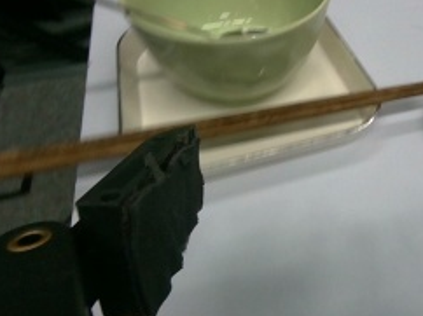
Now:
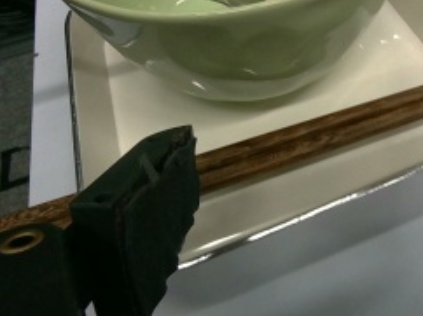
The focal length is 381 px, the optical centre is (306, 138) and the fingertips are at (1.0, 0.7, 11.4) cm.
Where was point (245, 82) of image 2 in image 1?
[226, 83]
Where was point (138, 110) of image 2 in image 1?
[157, 103]
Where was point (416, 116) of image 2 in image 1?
[321, 112]
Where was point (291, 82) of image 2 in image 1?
[254, 89]
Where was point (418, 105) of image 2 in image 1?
[323, 106]
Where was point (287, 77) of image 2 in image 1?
[251, 84]
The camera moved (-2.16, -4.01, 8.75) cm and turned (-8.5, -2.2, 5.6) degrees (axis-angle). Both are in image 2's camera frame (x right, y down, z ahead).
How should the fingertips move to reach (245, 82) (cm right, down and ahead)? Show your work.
Same point in image 1: (226, 83)
Lens distortion: small
Corrected for the turn = (226, 83) rotated by (8.5, 2.2, -5.6) degrees = (231, 32)
Parallax in y = 32 - 82 = -50 px
Pixels from centre = 32 - 138 = -106 px
Depth = (focal length · move down - pixels from centre · move ahead) / parallax = (381 · (-4.01) - (-106) · 8.75) / (-50) = (-1527.81 - (-927.5)) / (-50) = -600.31 / (-50) = 12.0 cm
Right of the camera = (x - centre x) · depth / focal length = (245 - 306) · 12.0 / 381 = -1.9 cm
Down from the camera = (y - centre y) · depth / focal length = (82 - 138) · 12.0 / 381 = -1.8 cm
From the fingertips = (right, down, depth) - fingertips = (-1.9, -1.8, 12.0) - (1.0, 0.7, 11.4) = (-2.9, -2.5, 0.6) cm
Would closing now pinch that exact spot? no
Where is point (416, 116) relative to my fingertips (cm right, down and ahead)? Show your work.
Same point in image 1: (321, 112)
Lens distortion: small
Corrected for the turn = (321, 112) rotated by (8.5, 2.2, -5.6) degrees = (331, 52)
Parallax in x = 331 - 416 = -85 px
Pixels from centre = 331 - 306 = 25 px
Depth = (focal length · move right - pixels from centre · move ahead) / parallax = (381 · (-2.16) - 25 · 8.75) / (-85) = (-822.96 - 218.75) / (-85) = -1041.71 / (-85) = 12.3 cm
Right of the camera = (x - centre x) · depth / focal length = (416 - 306) · 12.3 / 381 = 3.6 cm
Down from the camera = (y - centre y) · depth / focal length = (116 - 138) · 12.3 / 381 = -0.7 cm
From the fingertips = (right, down, depth) - fingertips = (3.6, -0.7, 12.3) - (1.0, 0.7, 11.4) = (2.6, -1.4, 0.9) cm
Would closing now pinch that exact spot? maybe
